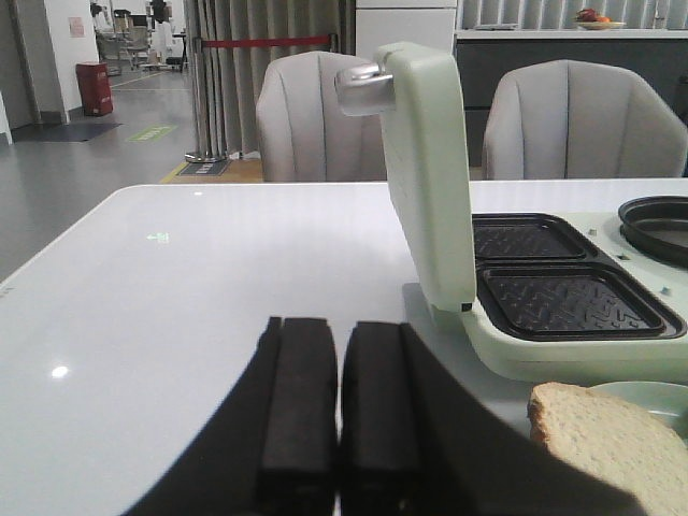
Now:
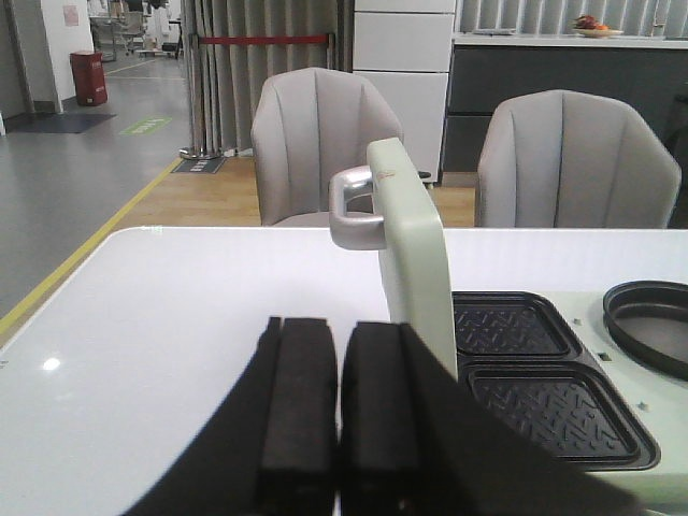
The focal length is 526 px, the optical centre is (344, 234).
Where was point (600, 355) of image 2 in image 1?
[618, 256]
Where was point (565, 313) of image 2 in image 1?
[580, 227]
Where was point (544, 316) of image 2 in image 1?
[558, 231]
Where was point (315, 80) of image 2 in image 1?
[318, 62]
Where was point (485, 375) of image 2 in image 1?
[500, 275]
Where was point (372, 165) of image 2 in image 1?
[378, 57]
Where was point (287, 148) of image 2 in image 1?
[292, 131]
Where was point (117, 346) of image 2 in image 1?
[123, 275]
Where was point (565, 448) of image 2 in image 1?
[587, 327]
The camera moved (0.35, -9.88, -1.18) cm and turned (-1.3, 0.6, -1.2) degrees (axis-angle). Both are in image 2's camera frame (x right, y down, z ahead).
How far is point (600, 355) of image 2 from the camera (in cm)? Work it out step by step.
In image 1: (618, 256)
Lens distortion: small
With the camera's turn undone = (618, 256) rotated by (1.3, -0.6, 1.2) degrees = (610, 250)
Disparity in y = 250 − 355 = -105 px
Pixels from centre = 250 − 234 = 16 px
Depth = (focal length × move down − pixels from centre × move ahead) / disparity = (526 × (-9.88) − 16 × (-1.18)) / (-105) = (-5196.88 − (-18.88)) / (-105) = -5178 / (-105) = 49.3 cm
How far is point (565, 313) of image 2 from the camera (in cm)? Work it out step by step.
In image 1: (580, 227)
Lens distortion: small
With the camera's turn undone = (580, 227) rotated by (1.3, -0.6, 1.2) degrees = (574, 220)
Disparity in y = 220 − 313 = -93 px
Pixels from centre = 220 − 234 = -14 px
Depth = (focal length × move down − pixels from centre × move ahead) / disparity = (526 × (-9.88) − (-14) × (-1.18)) / (-93) = (-5196.88 − 16.52) / (-93) = -5213.4 / (-93) = 56.1 cm
